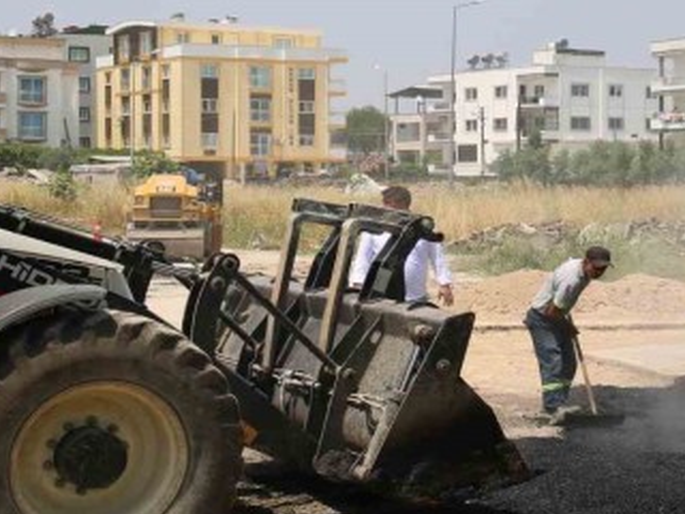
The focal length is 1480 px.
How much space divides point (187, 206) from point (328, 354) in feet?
72.9

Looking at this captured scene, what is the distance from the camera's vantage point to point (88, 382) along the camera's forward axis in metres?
6.34

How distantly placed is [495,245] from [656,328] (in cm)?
1290

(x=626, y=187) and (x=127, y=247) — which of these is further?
(x=626, y=187)

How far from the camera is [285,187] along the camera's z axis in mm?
50279

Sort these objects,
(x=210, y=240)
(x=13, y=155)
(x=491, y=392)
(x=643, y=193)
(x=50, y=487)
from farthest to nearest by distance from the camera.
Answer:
(x=13, y=155) > (x=643, y=193) > (x=210, y=240) > (x=491, y=392) > (x=50, y=487)

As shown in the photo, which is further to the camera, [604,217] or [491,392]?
[604,217]

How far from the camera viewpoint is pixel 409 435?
23.2ft

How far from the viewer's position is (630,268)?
2501 cm

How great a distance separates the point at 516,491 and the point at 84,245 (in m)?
2.72

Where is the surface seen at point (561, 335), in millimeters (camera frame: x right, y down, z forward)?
(1614, 577, 10827)

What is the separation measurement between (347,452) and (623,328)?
10508mm

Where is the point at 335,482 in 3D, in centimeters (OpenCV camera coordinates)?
(-4, 126, 831)

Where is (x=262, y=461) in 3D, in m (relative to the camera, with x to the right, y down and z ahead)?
(-0.49, 1.25, 9.20)

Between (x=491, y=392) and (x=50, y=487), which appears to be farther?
(x=491, y=392)

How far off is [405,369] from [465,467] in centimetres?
56

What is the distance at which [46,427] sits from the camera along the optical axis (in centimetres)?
637

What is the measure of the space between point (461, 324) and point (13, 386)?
2.16m

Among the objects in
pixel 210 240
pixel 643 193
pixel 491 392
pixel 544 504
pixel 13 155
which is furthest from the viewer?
pixel 13 155

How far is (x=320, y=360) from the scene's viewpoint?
7.62 metres

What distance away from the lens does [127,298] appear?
6968 millimetres

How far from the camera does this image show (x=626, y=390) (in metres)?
12.4

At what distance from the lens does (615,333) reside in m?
17.1
